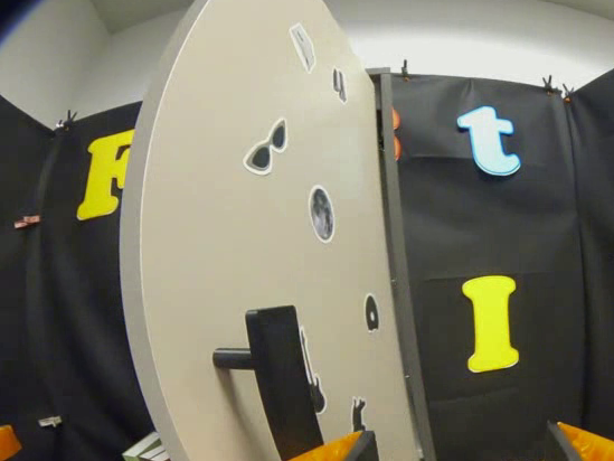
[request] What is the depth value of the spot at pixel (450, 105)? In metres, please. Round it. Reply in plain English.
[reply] From the lens, the spot at pixel (450, 105) is about 1.00 m away.
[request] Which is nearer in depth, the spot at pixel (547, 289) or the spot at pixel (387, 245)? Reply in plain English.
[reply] Checking the spot at pixel (547, 289) against the spot at pixel (387, 245), the one with less depth is the spot at pixel (387, 245).
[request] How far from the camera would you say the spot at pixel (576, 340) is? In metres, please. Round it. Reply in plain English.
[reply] The depth of the spot at pixel (576, 340) is 0.80 m.
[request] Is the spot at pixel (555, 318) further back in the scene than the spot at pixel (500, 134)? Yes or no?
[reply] No.
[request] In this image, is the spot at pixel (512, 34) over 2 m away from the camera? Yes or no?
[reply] No.
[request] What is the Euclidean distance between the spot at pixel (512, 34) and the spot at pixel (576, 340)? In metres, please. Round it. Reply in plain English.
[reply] distance from the spot at pixel (512, 34) to the spot at pixel (576, 340) is roughly 1.38 m
